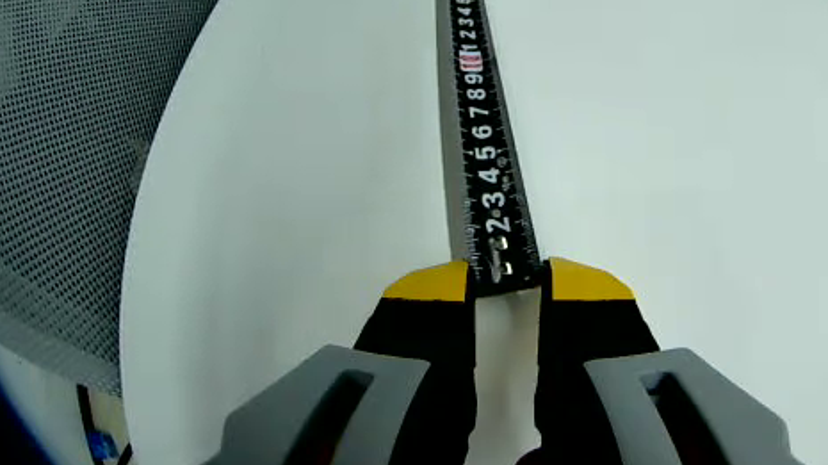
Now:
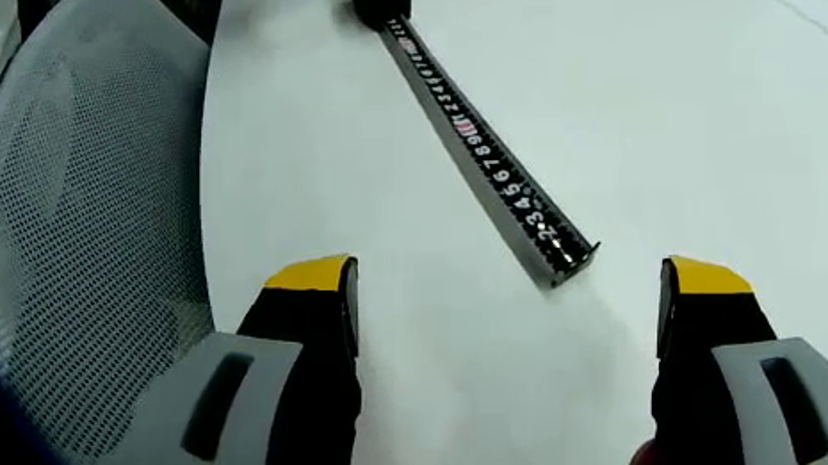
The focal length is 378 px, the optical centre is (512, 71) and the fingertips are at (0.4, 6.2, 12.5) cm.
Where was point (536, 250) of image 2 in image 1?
[472, 240]
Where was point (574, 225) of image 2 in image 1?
[533, 230]
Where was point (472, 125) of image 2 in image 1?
[481, 61]
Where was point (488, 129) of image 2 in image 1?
[495, 71]
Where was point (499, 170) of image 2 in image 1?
[483, 124]
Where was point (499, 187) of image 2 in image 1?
[470, 145]
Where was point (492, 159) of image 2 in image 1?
[481, 108]
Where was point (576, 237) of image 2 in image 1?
[529, 247]
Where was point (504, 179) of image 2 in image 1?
[483, 136]
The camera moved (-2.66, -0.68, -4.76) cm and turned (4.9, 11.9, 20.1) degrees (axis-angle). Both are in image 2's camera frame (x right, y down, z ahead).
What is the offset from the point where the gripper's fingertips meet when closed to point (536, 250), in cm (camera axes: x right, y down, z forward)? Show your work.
Same point in image 1: (472, 240)
Lens distortion: small
Without the rotation = (472, 240) rotated by (-4.9, -11.9, -20.1) degrees = (460, 303)
Disparity in x = 460 - 536 = -76 px
Pixels from centre = 460 - 512 = -52 px
Depth = (focal length * move right - pixels from centre * move ahead) / disparity = (378 * (-2.66) - (-52) * (-4.76)) / (-76) = (-1005.48 - 247.52) / (-76) = -1253 / (-76) = 16.5 cm
Right of the camera: about 1.1 cm
Down from the camera: about 8.4 cm
From the fingertips = (right, down, depth) - fingertips = (1.1, 8.4, 16.5) - (0.4, 6.2, 12.5) = (0.7, 2.2, 4.0) cm
Between the fingers? no
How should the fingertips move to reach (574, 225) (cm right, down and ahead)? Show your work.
Same point in image 1: (533, 230)
Lens distortion: small
Without the rotation = (533, 230) rotated by (-4.9, -11.9, -20.1) degrees = (516, 264)
Disparity in x = 516 - 574 = -58 px
Pixels from centre = 516 - 512 = 4 px
Depth = (focal length * move right - pixels from centre * move ahead) / disparity = (378 * (-2.66) - 4 * (-4.76)) / (-58) = (-1005.48 - (-19.04)) / (-58) = -986.44 / (-58) = 17.0 cm
Right of the camera: about 3.0 cm
Down from the camera: about 7.5 cm
From the fingertips = (right, down, depth) - fingertips = (3.0, 7.5, 17.0) - (0.4, 6.2, 12.5) = (2.6, 1.3, 4.5) cm
Between the fingers? no
